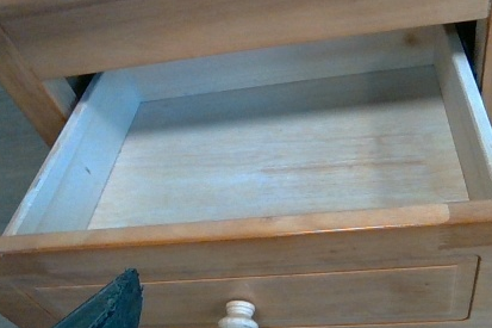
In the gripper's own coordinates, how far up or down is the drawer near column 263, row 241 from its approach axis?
The up/down move of the end effector in its own frame that lines it up with the drawer near column 263, row 241 is 89 millimeters down.
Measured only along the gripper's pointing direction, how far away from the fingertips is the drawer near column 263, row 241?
Ignoring sideways offset, the drawer near column 263, row 241 is ahead of the fingertips along the tool axis by 127 millimeters.
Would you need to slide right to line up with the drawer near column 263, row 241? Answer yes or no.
No.
